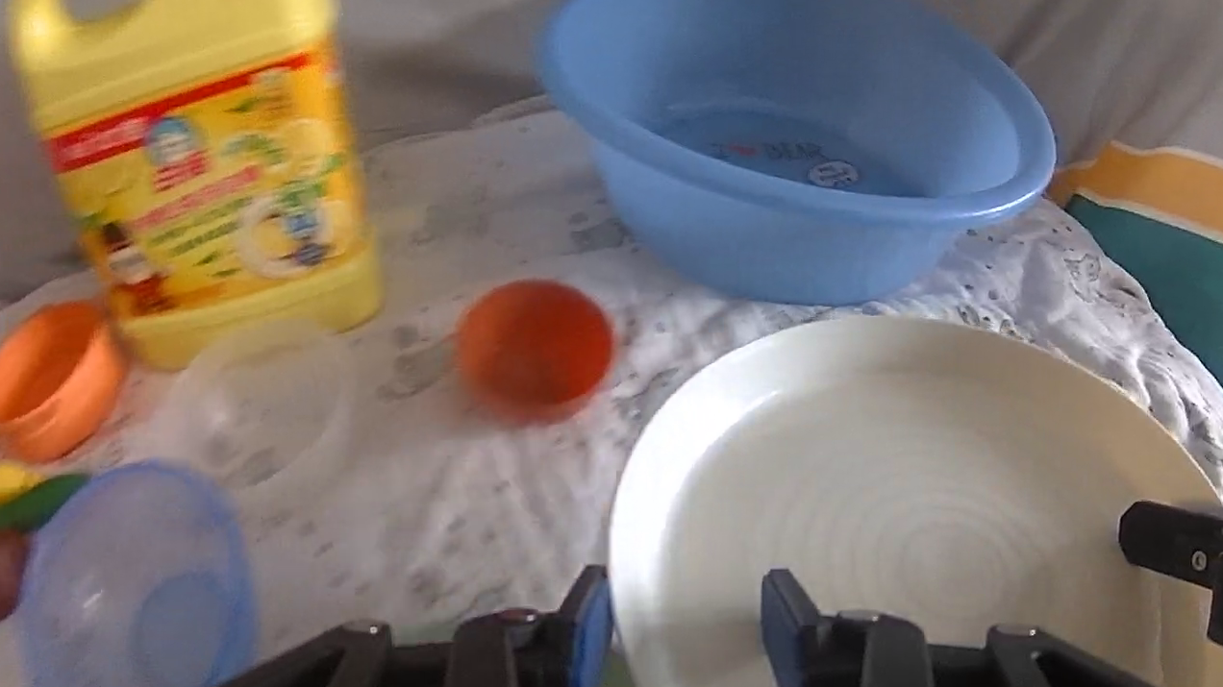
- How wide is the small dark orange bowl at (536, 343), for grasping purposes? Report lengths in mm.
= 64
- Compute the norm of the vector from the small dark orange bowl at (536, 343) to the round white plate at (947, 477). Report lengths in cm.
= 18.5
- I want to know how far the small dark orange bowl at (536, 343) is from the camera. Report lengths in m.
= 0.305
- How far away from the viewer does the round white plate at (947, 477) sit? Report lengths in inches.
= 7.6
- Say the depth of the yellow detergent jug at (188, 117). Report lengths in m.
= 0.221
